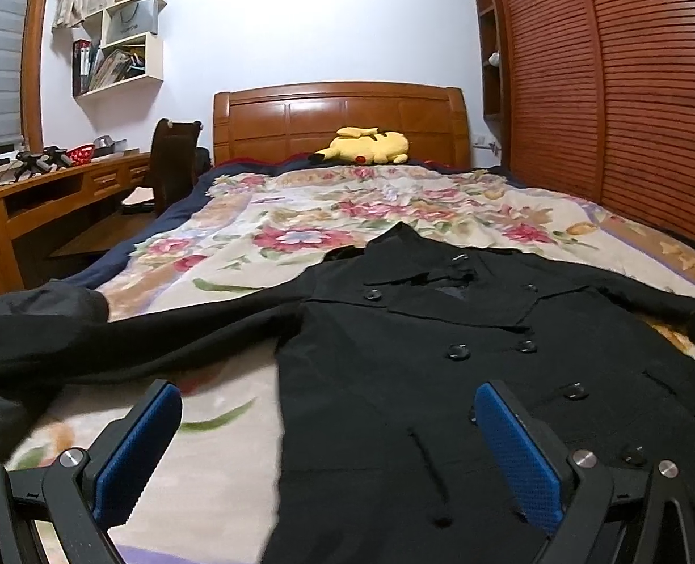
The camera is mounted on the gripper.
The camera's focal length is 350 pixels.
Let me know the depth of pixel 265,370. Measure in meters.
Close to 0.284 m.
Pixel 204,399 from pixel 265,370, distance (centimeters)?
That's roughly 5.9 cm.
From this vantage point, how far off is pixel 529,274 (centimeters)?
Somewhere near 44.1 cm.
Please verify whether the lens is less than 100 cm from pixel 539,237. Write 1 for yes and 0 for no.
1
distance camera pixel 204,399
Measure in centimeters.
Approximately 24.6 cm.
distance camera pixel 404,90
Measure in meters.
That's 1.563 m.
